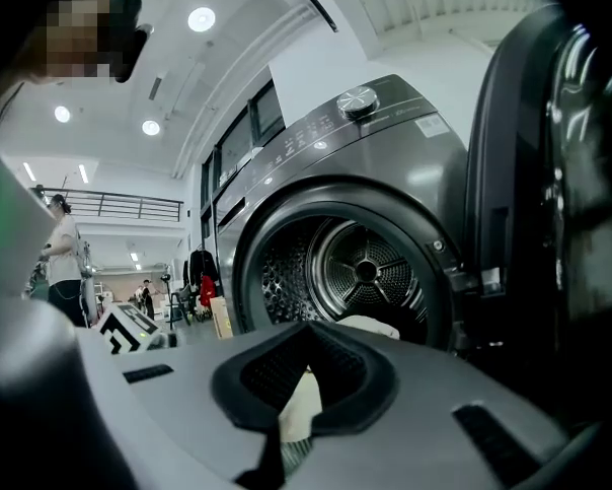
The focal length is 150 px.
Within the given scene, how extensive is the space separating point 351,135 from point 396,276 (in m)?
0.558

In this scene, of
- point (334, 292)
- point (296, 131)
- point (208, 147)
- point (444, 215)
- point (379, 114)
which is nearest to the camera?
point (444, 215)

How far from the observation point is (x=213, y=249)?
3.190 m

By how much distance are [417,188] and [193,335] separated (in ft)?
8.762

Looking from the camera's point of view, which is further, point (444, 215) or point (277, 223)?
point (277, 223)

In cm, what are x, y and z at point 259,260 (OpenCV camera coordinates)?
(-10.7, 3.5, 34.6)

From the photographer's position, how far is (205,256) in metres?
2.805

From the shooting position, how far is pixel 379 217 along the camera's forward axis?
187mm

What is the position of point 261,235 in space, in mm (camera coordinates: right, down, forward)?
(-94, -19, 318)

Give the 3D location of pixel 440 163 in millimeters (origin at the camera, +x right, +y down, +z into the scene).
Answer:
(160, -97, 134)

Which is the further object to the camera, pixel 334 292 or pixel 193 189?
pixel 193 189

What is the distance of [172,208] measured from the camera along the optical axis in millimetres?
3970

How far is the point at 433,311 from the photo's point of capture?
0.146 meters

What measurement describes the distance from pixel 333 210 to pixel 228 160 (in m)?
4.027

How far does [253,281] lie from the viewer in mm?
362

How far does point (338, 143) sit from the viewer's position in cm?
20.2

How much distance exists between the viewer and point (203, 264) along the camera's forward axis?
8.875 ft

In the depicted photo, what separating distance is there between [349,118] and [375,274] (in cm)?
57.5

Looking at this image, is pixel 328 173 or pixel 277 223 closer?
pixel 328 173

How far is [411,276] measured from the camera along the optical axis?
524 millimetres

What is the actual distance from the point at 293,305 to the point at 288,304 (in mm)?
30

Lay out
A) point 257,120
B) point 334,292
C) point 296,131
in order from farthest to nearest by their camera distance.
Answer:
1. point 257,120
2. point 334,292
3. point 296,131

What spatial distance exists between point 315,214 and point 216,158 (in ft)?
15.348
